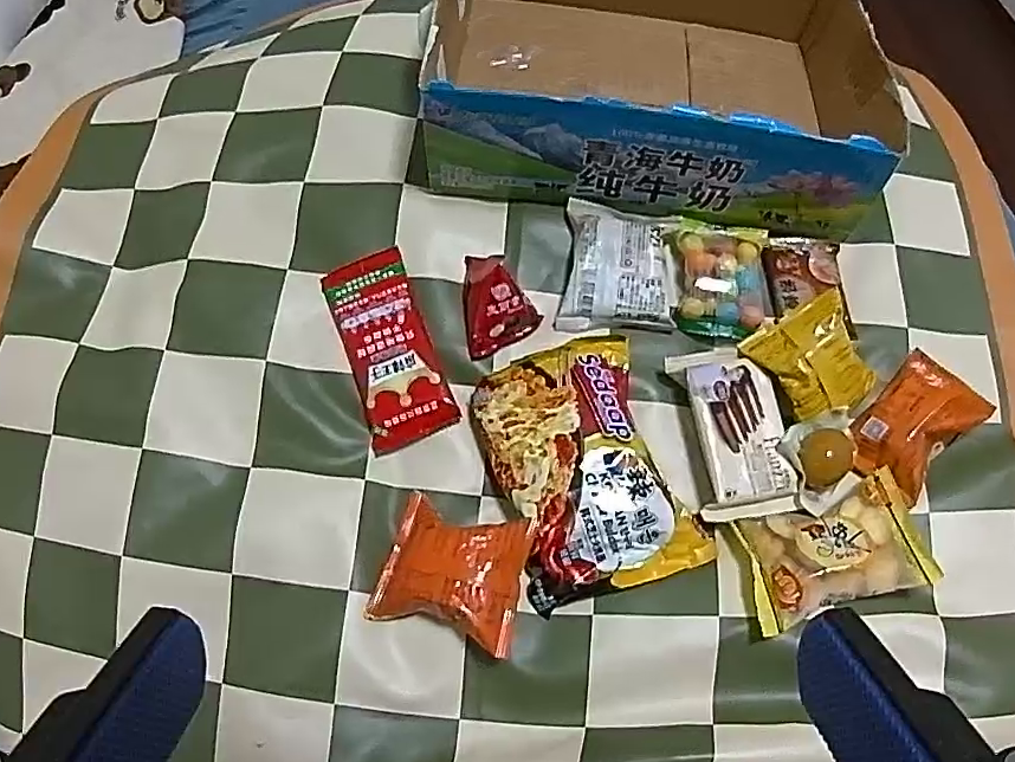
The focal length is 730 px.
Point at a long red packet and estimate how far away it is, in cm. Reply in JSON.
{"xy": [385, 347], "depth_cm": 51.9}
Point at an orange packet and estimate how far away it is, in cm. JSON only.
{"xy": [453, 575], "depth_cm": 45.1}
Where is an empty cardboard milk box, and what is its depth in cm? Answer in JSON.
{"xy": [660, 72], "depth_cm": 63.8}
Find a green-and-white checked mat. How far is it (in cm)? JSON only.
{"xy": [211, 262], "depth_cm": 55.6}
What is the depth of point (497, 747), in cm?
43.2
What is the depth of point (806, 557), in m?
0.457
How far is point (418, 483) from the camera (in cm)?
49.8
